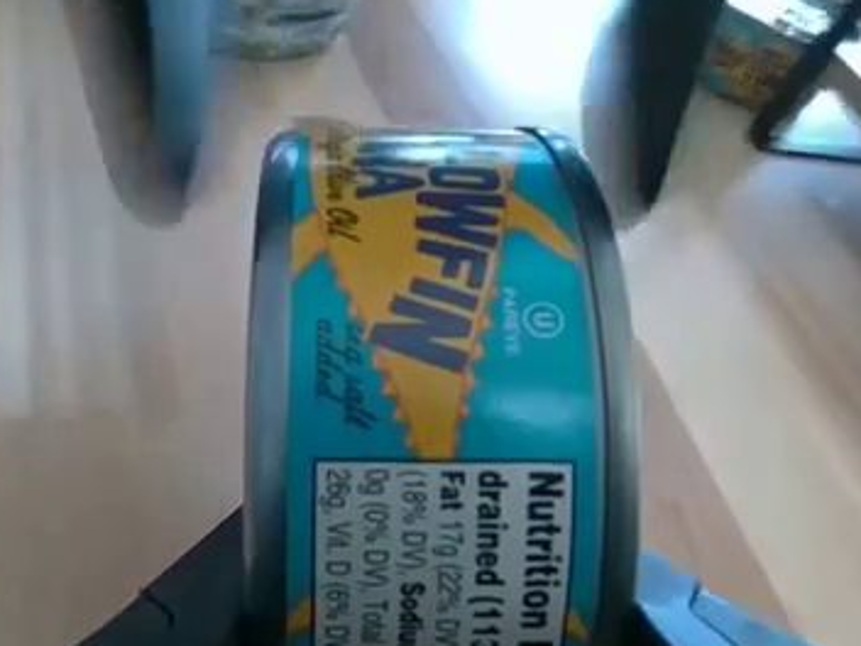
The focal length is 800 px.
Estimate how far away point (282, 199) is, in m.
0.075
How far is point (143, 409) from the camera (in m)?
0.170
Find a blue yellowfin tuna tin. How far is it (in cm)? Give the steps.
Pixel: (429, 439)
Edges: (246, 454), (637, 466)
Apparent span = √((637 − 246)² + (466 − 454)²) = 391 px
True span ≈ 3.4 cm
Distance from the camera = focal length × true span ÷ apparent span = 800 × 3.4 ÷ 391 = 7.0 cm
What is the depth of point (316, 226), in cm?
7.3
